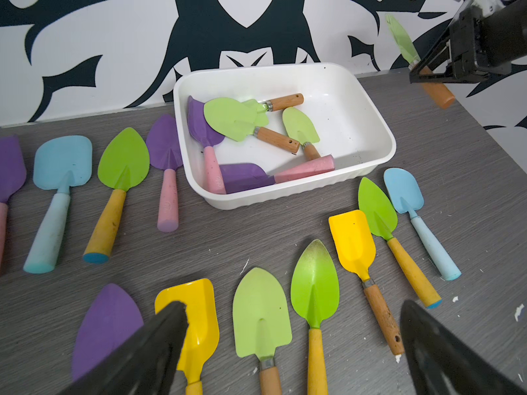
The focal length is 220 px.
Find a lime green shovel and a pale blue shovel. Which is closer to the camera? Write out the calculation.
Lime green shovel: at (263, 332), depth: about 28.4 cm
Pale blue shovel: at (403, 190), depth: about 43.1 cm
Compare the depths: 28.4 < 43.1
Answer: lime green shovel
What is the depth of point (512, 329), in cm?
34.7
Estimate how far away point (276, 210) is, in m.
0.37
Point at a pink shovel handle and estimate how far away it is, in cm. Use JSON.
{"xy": [168, 203], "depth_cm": 31.6}
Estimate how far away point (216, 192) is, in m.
0.33
